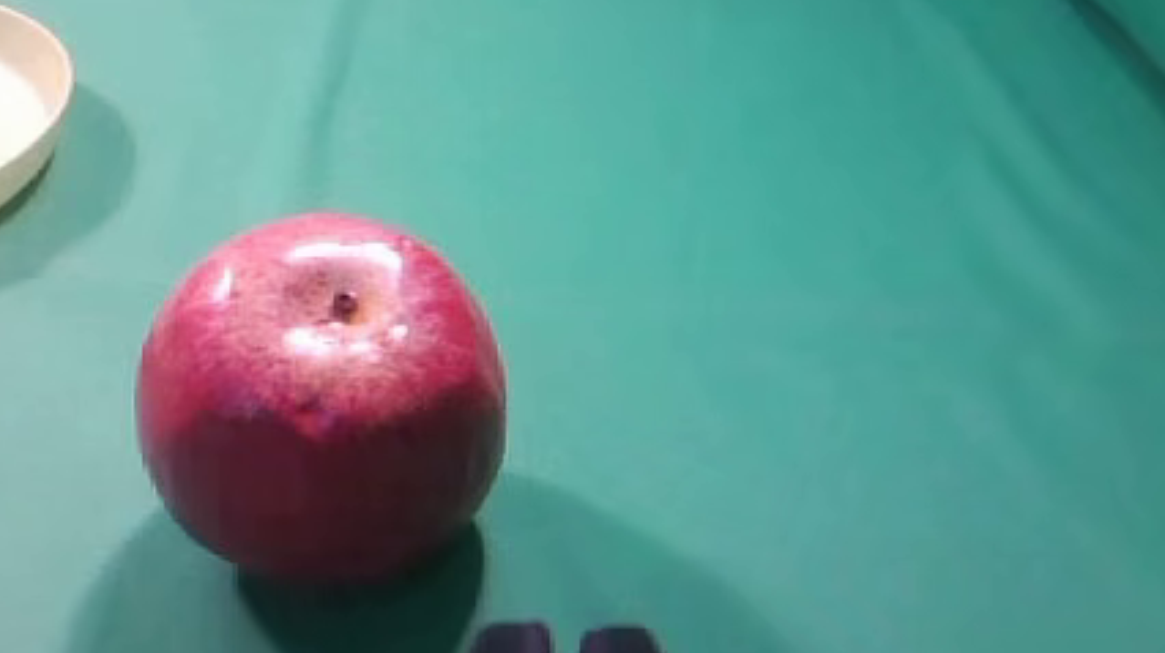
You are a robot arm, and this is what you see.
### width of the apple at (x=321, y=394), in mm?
76mm

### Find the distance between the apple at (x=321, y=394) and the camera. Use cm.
26.4cm

